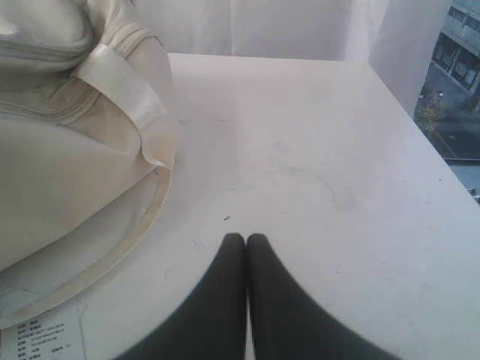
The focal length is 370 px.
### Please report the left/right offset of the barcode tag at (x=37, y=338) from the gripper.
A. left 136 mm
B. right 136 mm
A

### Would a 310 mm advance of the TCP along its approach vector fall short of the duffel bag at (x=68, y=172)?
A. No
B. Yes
A

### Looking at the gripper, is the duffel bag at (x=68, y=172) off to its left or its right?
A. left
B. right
A

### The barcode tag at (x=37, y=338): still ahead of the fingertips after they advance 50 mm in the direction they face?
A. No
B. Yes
B

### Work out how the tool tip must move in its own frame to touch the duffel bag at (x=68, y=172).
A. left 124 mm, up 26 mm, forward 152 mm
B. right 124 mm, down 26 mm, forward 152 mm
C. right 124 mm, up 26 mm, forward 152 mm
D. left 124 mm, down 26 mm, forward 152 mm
D

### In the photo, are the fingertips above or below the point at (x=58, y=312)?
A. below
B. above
B

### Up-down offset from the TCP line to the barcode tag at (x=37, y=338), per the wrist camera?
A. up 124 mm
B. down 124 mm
B

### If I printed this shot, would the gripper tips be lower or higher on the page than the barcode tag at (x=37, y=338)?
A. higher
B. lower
A

